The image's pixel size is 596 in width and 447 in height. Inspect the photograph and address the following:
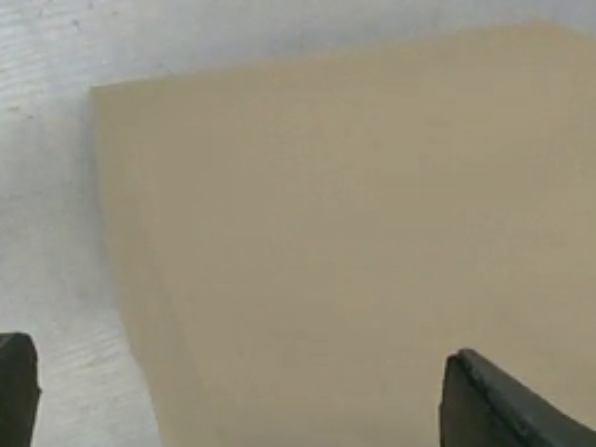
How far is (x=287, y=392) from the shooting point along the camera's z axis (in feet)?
0.638

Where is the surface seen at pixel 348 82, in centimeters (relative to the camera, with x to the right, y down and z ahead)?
(1.9, -5.5, 36.2)

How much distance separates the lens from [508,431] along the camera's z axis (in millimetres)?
105

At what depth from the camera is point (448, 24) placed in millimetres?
463

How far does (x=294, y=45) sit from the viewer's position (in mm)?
441

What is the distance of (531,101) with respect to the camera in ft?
1.090

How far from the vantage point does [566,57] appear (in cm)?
37.4

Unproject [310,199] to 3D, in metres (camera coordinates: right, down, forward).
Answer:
(0.004, -0.007, 0.273)

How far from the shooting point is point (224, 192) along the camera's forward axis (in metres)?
0.279

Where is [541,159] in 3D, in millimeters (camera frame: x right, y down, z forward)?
(76, -20, 290)

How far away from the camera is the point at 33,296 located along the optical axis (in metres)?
0.419

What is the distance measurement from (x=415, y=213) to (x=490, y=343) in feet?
0.206

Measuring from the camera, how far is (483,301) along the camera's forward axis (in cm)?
22.3
